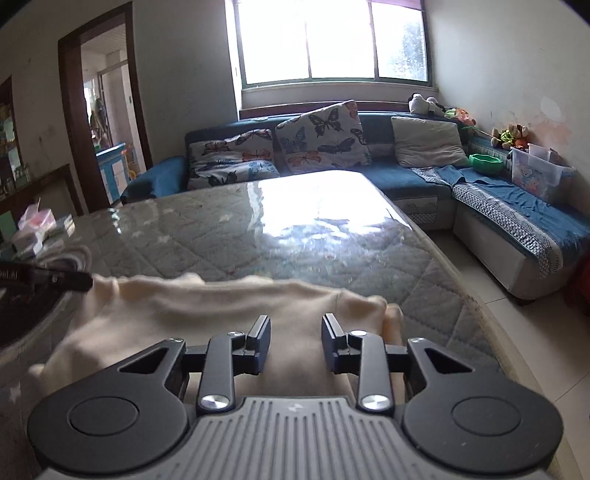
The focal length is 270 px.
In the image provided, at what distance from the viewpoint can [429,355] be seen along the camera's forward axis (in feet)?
0.255

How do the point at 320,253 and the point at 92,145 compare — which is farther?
the point at 92,145

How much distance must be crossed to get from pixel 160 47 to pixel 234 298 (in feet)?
7.652

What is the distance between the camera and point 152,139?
74.15 inches

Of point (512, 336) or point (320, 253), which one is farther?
point (512, 336)

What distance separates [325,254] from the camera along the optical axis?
11.99 inches

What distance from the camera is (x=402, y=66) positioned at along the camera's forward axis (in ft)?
7.512

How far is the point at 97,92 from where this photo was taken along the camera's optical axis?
2.653 metres

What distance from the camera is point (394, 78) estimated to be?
2.356 metres

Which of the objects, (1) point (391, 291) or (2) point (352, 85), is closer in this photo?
(1) point (391, 291)

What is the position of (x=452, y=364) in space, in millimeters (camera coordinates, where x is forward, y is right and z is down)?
(71, 49, 34)

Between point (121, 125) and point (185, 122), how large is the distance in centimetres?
262.5

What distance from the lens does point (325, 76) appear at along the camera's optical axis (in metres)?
2.369

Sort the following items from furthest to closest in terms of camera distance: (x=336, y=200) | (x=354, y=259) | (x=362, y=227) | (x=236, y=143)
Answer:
1. (x=236, y=143)
2. (x=336, y=200)
3. (x=362, y=227)
4. (x=354, y=259)

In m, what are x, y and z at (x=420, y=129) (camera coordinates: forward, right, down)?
(1.778, 0.953, -0.965)

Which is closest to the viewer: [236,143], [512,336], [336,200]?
[336,200]

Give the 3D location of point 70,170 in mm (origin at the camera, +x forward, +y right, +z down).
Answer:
(1869, -2144, -818)

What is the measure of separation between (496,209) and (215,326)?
1.439m

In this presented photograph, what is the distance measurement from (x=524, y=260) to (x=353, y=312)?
1.244 meters

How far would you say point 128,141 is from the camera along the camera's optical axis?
3.523 m

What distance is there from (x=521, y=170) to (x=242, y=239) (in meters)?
1.839

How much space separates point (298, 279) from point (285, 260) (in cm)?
3.8

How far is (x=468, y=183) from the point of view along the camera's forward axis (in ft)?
4.458
